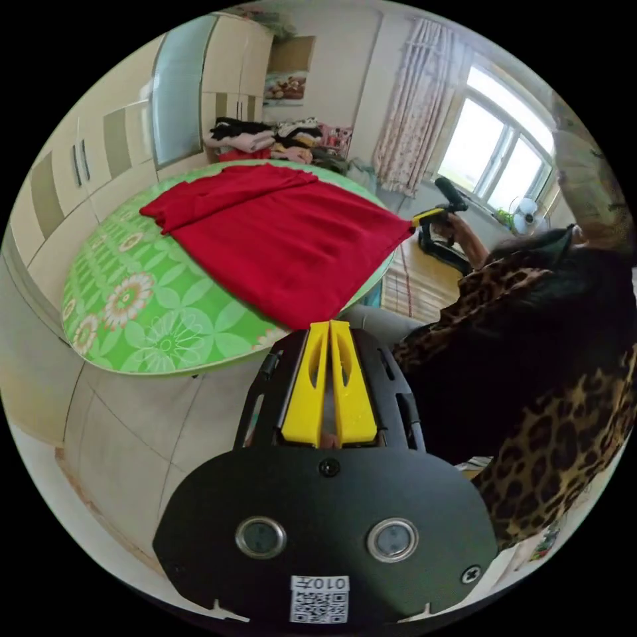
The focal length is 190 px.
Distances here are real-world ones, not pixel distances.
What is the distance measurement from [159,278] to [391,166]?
2.270m

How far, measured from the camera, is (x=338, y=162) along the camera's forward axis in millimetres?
1482

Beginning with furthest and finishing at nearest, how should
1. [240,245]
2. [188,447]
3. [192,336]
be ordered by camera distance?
[188,447]
[240,245]
[192,336]

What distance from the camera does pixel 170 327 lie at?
0.739 feet

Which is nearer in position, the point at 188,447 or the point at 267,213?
the point at 267,213

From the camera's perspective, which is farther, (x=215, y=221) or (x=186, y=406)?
(x=186, y=406)

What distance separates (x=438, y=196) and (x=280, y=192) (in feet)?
7.566

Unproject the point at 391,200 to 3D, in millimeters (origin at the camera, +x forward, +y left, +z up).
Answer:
(1890, -859, 1536)

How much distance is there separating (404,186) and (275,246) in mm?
2236

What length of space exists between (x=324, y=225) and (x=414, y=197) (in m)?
2.152

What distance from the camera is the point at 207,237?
1.091 ft

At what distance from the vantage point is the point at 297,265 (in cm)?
32.4

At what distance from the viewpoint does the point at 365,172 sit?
1607 millimetres

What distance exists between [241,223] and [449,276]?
52.27 inches

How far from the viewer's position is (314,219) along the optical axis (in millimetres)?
415

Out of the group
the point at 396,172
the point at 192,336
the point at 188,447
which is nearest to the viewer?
the point at 192,336

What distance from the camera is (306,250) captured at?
1.145 feet

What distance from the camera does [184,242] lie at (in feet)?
1.032

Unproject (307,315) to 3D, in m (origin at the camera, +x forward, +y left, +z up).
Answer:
(0.271, 0.020, 0.014)

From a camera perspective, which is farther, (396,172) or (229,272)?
(396,172)

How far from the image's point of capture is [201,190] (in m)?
0.465

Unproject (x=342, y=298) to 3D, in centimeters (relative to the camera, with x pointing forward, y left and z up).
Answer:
(30.6, -3.6, 4.4)

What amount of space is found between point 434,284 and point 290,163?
1.104m
